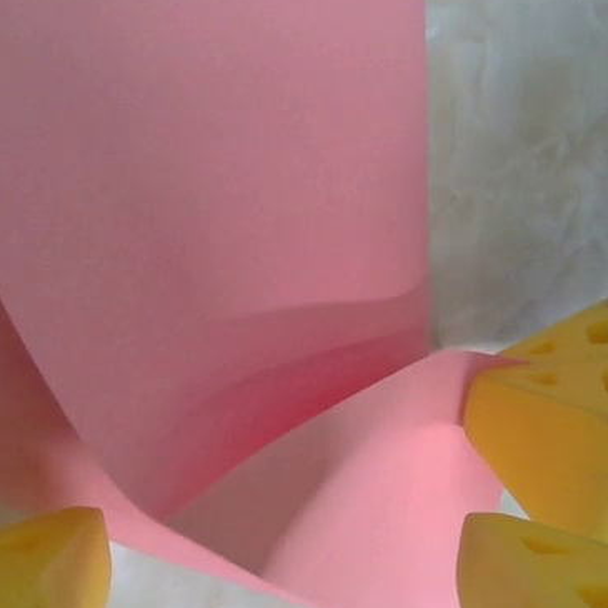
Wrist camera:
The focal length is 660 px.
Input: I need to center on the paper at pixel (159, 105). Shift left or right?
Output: left
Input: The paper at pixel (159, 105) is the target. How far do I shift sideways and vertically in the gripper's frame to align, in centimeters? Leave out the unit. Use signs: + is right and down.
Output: (-1.9, -5.5)
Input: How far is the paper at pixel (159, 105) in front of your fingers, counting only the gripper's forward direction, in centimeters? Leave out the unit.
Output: 3.1
